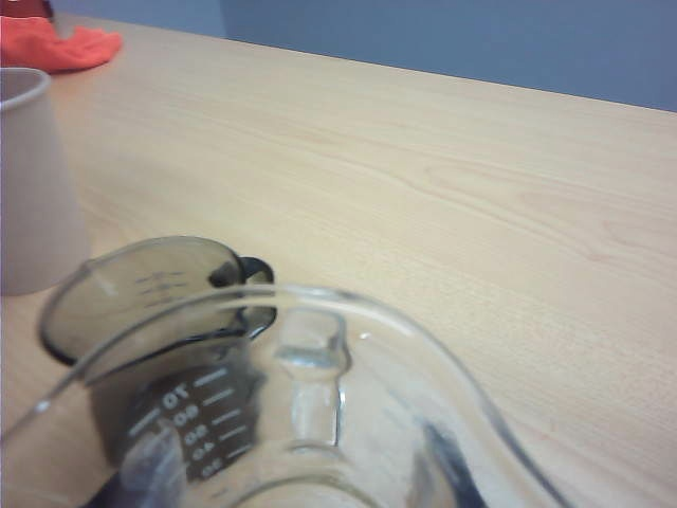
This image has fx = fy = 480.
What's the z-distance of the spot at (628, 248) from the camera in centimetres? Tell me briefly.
Maybe 25.1 centimetres.
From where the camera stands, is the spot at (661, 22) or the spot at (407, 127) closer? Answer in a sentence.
The spot at (407, 127) sits closer.
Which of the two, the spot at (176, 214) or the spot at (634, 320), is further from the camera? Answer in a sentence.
The spot at (176, 214) is the more distant one.
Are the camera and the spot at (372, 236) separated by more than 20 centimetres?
yes
